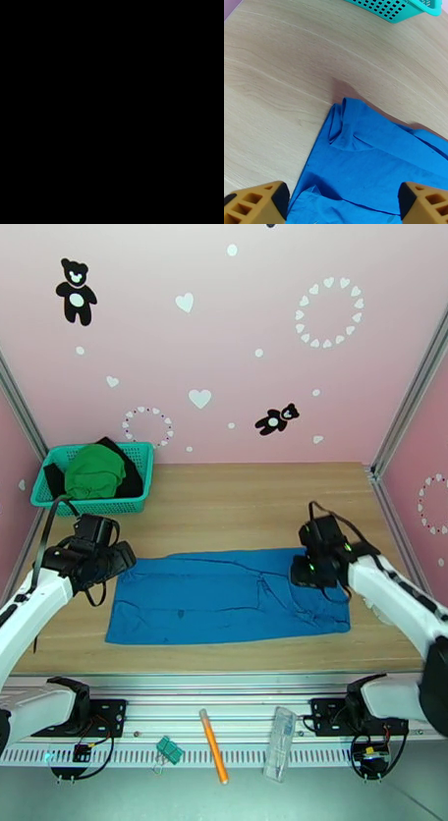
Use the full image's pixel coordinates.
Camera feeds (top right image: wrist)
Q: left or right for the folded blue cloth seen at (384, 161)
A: right
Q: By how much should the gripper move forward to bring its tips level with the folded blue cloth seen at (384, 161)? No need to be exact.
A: 11 cm
